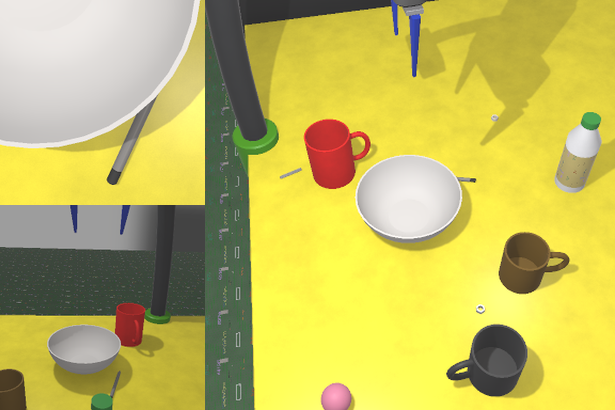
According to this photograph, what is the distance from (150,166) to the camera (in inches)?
20.03

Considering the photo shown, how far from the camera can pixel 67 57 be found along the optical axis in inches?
18.56

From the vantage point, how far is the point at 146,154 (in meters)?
0.506

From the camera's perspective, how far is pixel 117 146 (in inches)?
19.84

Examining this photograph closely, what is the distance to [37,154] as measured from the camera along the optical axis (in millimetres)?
506
